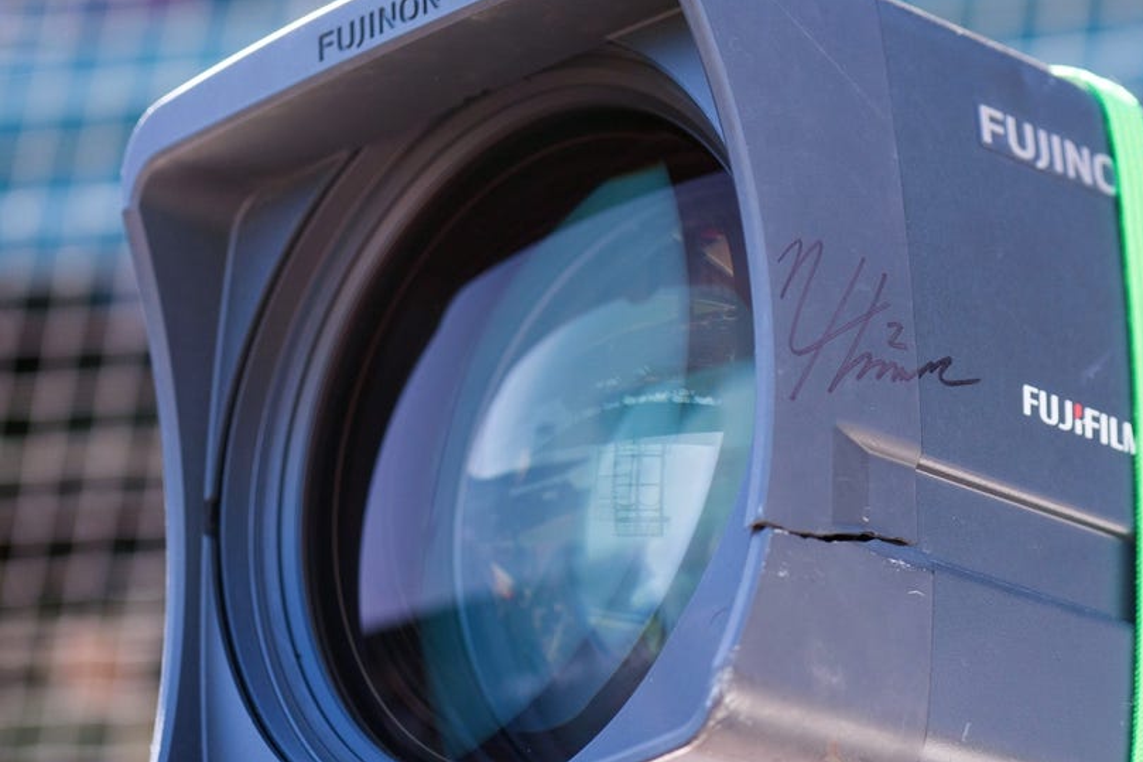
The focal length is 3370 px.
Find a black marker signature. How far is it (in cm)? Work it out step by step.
Pixel: (849, 325)
Opposite edges: (777, 262), (968, 386)
Size in pixels = √((968 - 777)² + (386 - 262)²) = 228 px
True size ≈ 6.0 cm
Distance = focal length · true size / size in pixels = 3370 · 6.0 / 228 = 88.7 cm
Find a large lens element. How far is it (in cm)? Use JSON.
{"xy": [534, 446], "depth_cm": 101.8}
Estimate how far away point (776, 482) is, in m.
0.864
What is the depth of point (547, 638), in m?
0.990
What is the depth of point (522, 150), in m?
1.031
